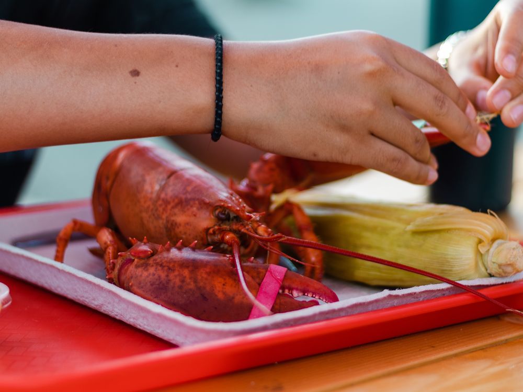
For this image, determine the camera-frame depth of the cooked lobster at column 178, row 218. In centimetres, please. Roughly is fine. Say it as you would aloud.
Fifty-nine centimetres
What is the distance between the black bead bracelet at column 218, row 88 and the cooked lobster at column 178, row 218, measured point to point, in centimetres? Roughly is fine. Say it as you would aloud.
Ten centimetres
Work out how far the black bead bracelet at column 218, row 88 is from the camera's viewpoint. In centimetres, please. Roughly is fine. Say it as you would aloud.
Fifty-two centimetres
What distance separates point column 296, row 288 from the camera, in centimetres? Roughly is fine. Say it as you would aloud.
Forty-nine centimetres
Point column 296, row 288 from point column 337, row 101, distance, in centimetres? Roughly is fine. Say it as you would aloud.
Eleven centimetres
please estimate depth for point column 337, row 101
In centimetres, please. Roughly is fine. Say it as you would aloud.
Fifty-three centimetres
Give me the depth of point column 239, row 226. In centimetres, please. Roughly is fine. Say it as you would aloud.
Fifty-six centimetres
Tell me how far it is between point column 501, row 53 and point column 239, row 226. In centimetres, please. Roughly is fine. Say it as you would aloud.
Nineteen centimetres
